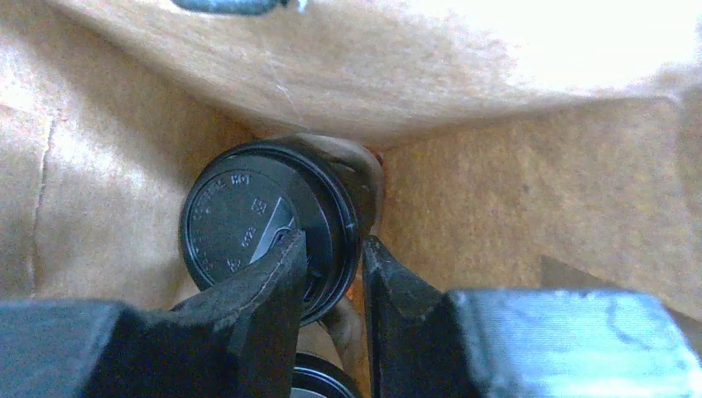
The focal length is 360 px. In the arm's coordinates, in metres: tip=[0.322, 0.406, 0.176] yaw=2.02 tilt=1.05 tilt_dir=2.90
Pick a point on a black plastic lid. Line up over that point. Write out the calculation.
Black plastic lid: pixel (269, 188)
Going straight down, the gripper lands at: (333, 239)
Offset right in the image ≈ -0.021 m
Offset up in the image ≈ 0.023 m
Image right, in the arm's axes = (cos(yaw), sin(yaw)) = (cos(2.02), sin(2.02)) = (-0.434, 0.901)
Image up, in the arm's axes = (-sin(yaw), cos(yaw)) = (-0.901, -0.434)
Move = offset right × image right + offset up × image up = -0.021 × (-0.434, 0.901) + 0.023 × (-0.901, -0.434) = (-0.012, -0.029) m
Goal = tip + move = (0.322, 0.406) + (-0.012, -0.029) = (0.310, 0.377) m
Distance to move = √((-0.012)² + (-0.029)²) = 0.031 m
Lined up already (within 0.02 m)? 0.031 ≥ 0.02, so no
